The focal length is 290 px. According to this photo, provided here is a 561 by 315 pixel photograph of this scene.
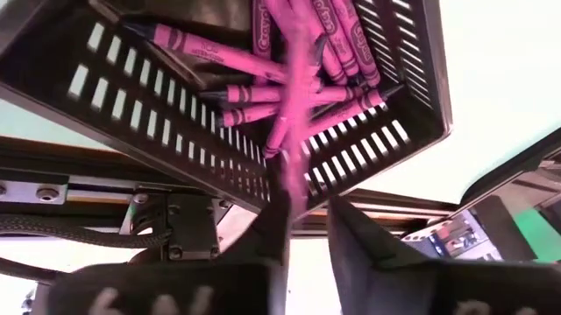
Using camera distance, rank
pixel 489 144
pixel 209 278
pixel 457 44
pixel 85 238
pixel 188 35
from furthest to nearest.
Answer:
pixel 489 144 → pixel 457 44 → pixel 85 238 → pixel 188 35 → pixel 209 278

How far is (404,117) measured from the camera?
17.3 centimetres

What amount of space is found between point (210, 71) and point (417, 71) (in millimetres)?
104

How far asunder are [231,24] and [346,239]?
109 millimetres

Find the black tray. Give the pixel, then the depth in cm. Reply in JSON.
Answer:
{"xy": [263, 106], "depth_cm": 16.8}

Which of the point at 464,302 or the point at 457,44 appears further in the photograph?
the point at 457,44

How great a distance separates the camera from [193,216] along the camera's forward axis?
0.17m

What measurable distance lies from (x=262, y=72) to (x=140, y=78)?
58mm

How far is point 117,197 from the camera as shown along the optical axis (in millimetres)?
170

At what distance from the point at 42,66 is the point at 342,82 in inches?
5.61

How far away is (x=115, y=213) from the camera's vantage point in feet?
0.57

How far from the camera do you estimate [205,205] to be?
0.582ft

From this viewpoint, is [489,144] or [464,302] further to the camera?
[489,144]

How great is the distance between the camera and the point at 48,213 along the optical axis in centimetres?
15.8

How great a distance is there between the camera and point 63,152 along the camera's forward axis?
0.495ft

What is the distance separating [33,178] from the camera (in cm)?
14.0

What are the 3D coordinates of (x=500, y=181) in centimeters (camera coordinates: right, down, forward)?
(27.5, 2.9, 35.8)

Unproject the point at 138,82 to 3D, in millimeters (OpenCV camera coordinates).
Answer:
(-64, -33, 121)
